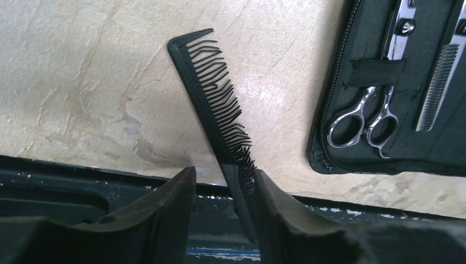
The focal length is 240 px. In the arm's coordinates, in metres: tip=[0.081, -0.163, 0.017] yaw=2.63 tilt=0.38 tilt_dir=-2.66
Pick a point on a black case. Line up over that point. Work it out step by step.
Black case: at (429, 151)
Going straight down, the gripper lands at: (221, 163)
Offset right in the image ≈ 0.168 m
Offset up in the image ≈ -0.008 m (measured parallel to the ground, though from here the point appears above the landing spot)
Image right, in the arm's axes = (cos(yaw), sin(yaw)) = (cos(2.63), sin(2.63)) = (-0.872, 0.490)
Image up, in the arm's axes = (-sin(yaw), cos(yaw)) = (-0.490, -0.872)
Move = offset right * image right + offset up * image up = 0.168 * (-0.872, 0.490) + (-0.008) * (-0.490, -0.872) = (-0.143, 0.089) m
Target = tip + move = (0.081, -0.163) + (-0.143, 0.089) = (-0.062, -0.074) m
Length of the move = sqrt((-0.143)^2 + 0.089^2) = 0.168 m
Lined up before the move (within 0.02 m)? 0.168 >= 0.02, so no
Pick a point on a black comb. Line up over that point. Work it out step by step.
Black comb: at (201, 67)
Going straight down, the gripper lands at: (221, 163)
Offset right in the image ≈ -0.009 m
Offset up in the image ≈ 0.064 m
Image right, in the arm's axes = (cos(yaw), sin(yaw)) = (cos(2.63), sin(2.63)) = (-0.872, 0.490)
Image up, in the arm's axes = (-sin(yaw), cos(yaw)) = (-0.490, -0.872)
Move = offset right * image right + offset up * image up = -0.009 * (-0.872, 0.490) + 0.064 * (-0.490, -0.872) = (-0.024, -0.060) m
Target = tip + move = (0.081, -0.163) + (-0.024, -0.060) = (0.057, -0.223) m
Length of the move = sqrt((-0.024)^2 + (-0.060)^2) = 0.065 m
Lined up before the move (within 0.02 m)? 0.065 >= 0.02, so no
